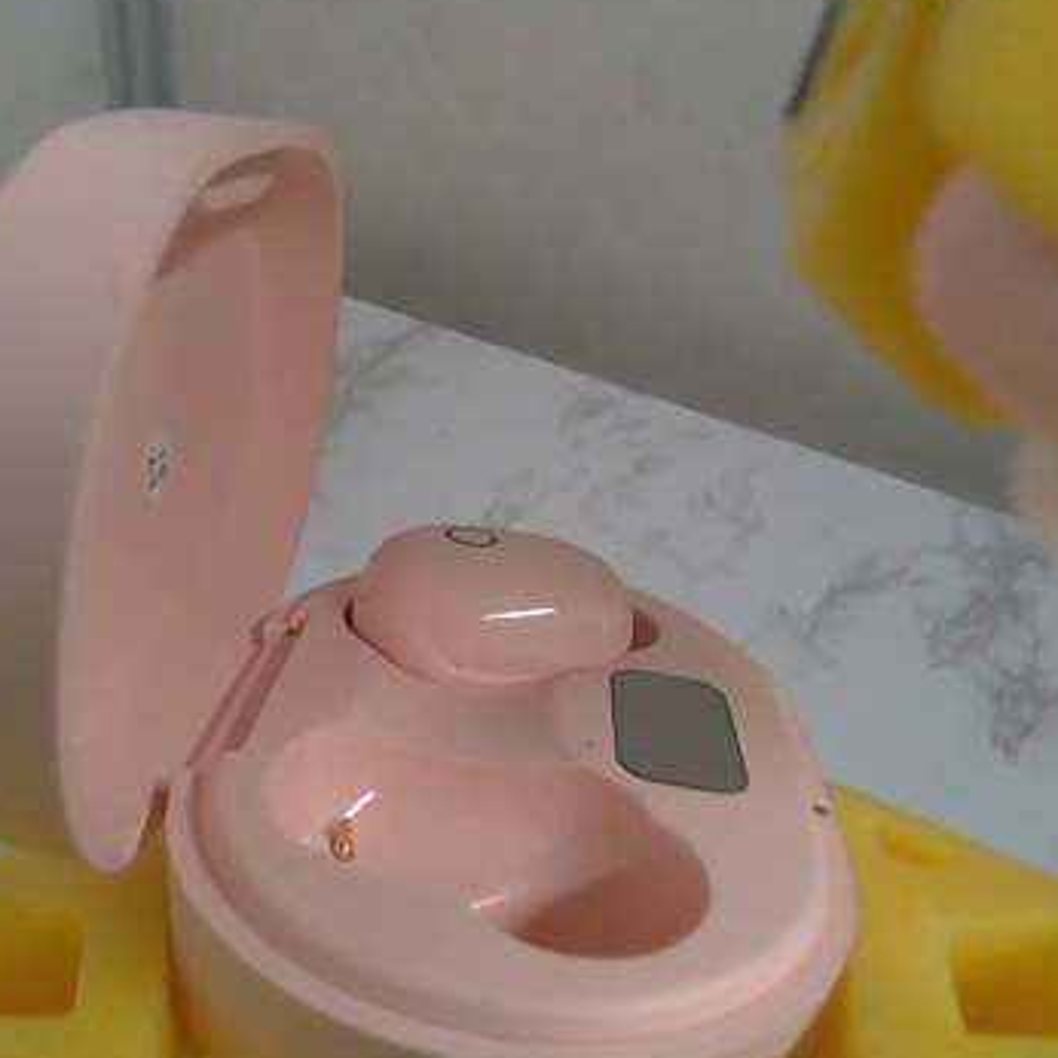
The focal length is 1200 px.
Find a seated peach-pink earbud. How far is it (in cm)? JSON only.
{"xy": [475, 606], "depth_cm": 8.9}
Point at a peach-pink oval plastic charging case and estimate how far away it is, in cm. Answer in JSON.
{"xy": [631, 821], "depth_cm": 7.1}
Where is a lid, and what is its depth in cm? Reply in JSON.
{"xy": [108, 279], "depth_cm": 5.4}
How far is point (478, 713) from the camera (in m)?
0.081
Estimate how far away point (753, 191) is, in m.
0.697
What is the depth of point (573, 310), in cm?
79.3
